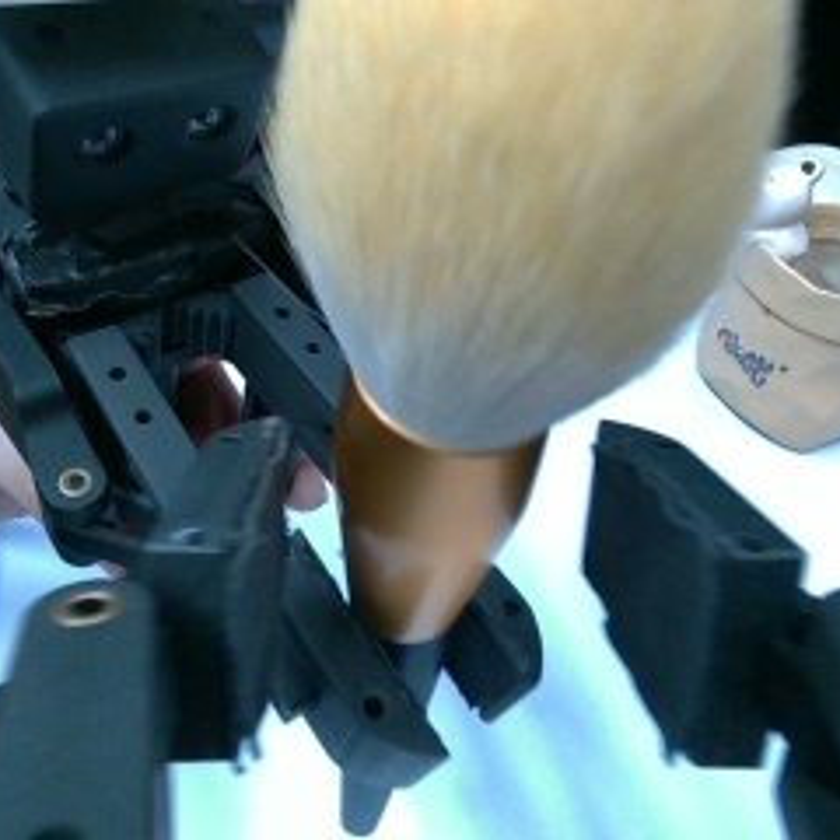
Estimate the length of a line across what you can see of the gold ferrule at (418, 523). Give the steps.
Physical size ≈ 1.8 cm
Edges: (341, 501), (499, 548)
Size in the image = sqrt((499 - 341)^2 + (548 - 501)^2) = 165 px
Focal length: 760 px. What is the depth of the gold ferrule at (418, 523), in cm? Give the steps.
Distance = focal length * physical size / size in the image = 760 * 1.8 / 165 = 8.3 cm
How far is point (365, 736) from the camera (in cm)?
10.9
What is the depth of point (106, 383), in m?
0.132
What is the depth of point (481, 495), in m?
0.078
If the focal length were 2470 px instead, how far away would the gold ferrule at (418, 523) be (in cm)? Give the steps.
Distance = focal length * physical size / size in the image = 2470 * 1.8 / 165 = 26.9 cm
